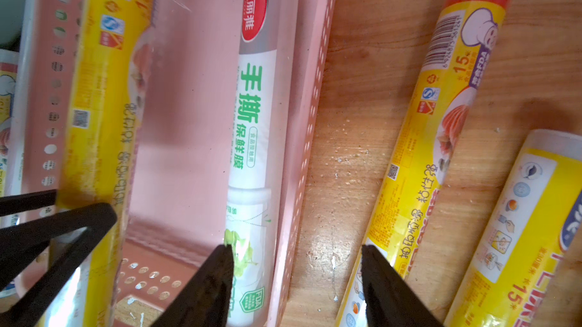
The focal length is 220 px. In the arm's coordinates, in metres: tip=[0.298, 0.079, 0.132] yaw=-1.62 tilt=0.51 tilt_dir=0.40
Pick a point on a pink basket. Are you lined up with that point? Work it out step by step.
Pink basket: pixel (178, 205)
Where the gripper would land: (331, 191)
Offset right in the picture ≈ -0.178 m
Offset up in the picture ≈ -0.027 m
Picture right, in the arm's axes = (cos(yaw), sin(yaw)) = (cos(-1.62), sin(-1.62)) = (-0.049, -0.999)
Picture up, in the arm's axes = (-sin(yaw), cos(yaw)) = (0.999, -0.049)
Move = offset right × picture right + offset up × picture up = -0.178 × (-0.049, -0.999) + (-0.027) × (0.999, -0.049) = (-0.018, 0.179) m
Target = tip + move = (0.298, 0.079) + (-0.018, 0.179) = (0.280, 0.258) m
Distance to move = √((-0.018)² + 0.179²) = 0.180 m
Lined up (within 0.02 m)? 0.180 ≥ 0.02, so no
